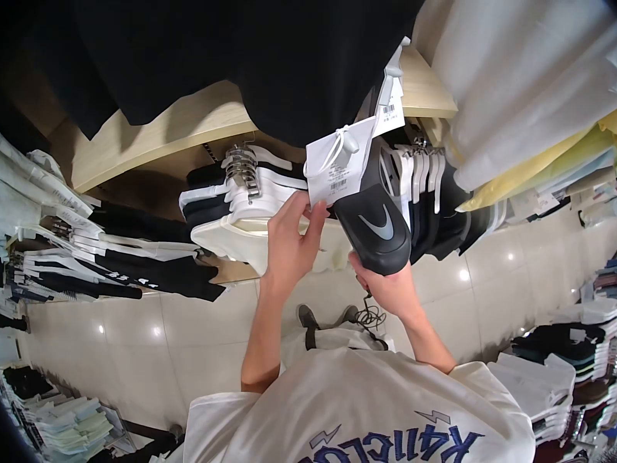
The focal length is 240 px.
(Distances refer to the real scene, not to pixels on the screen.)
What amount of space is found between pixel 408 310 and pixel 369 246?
120 mm

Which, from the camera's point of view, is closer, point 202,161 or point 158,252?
point 158,252

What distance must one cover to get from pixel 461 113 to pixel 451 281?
1.62 meters

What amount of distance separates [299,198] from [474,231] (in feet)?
2.47

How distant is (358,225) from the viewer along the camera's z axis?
251 mm

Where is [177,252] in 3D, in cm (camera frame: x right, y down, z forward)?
(-47.7, 7.2, 76.2)

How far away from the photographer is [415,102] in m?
0.30

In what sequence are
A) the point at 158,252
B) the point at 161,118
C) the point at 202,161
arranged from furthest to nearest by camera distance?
the point at 202,161
the point at 158,252
the point at 161,118

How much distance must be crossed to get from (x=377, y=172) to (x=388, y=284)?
58.4 cm

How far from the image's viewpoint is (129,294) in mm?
1169

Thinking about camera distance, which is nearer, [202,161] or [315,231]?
[315,231]

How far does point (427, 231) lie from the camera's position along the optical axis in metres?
0.66

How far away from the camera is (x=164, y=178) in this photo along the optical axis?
1520mm

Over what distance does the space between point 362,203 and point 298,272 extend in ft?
0.41

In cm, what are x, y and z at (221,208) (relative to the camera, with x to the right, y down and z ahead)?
(-20.3, -5.3, 52.5)

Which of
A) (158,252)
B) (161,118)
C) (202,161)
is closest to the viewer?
(161,118)

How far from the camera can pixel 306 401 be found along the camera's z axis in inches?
10.14

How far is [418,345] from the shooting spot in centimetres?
31.9

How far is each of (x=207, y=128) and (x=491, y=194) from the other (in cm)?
42.9

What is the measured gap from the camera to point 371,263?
251 millimetres

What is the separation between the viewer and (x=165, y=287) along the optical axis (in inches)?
29.04

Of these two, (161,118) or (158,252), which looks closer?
(161,118)

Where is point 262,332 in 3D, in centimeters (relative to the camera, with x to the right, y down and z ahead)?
(-7.3, 15.6, 34.1)
